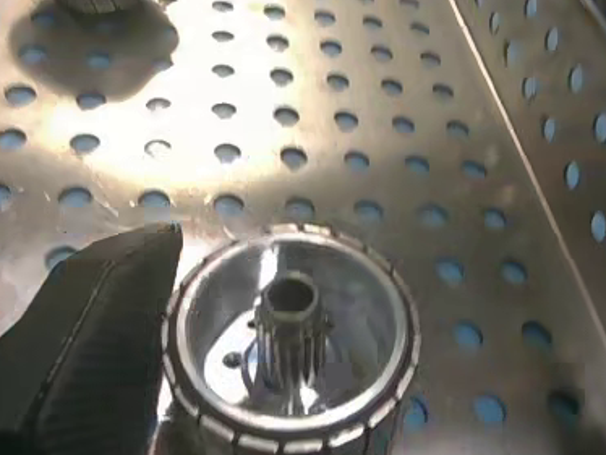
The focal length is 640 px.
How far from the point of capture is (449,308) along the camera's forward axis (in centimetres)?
12.0

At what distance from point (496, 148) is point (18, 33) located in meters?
0.124

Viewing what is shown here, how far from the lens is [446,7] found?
0.644 ft

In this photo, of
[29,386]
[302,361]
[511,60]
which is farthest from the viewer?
[511,60]

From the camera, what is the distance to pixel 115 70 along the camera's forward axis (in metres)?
0.154

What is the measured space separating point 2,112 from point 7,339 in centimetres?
8.7

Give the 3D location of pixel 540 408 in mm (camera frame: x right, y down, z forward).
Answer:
(41, 31, 109)

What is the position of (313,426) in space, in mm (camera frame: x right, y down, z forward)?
(1, 25, 81)

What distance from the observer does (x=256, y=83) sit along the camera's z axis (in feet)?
0.519

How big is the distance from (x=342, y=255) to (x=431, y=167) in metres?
0.059

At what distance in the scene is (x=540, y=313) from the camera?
0.404ft

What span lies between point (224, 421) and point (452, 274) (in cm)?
6.5

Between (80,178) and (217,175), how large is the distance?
28 millimetres

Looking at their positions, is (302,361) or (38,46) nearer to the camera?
(302,361)

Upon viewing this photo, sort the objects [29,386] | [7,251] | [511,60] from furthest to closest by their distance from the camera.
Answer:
[511,60] > [7,251] > [29,386]

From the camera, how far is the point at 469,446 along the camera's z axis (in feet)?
0.340

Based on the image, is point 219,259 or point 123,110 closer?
point 219,259

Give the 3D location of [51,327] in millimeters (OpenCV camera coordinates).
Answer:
(-28, 11, 72)

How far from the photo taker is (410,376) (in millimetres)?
88

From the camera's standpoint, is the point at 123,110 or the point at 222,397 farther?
the point at 123,110

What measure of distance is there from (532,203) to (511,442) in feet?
0.199

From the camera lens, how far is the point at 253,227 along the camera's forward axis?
129 millimetres

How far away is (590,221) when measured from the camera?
13.4 cm
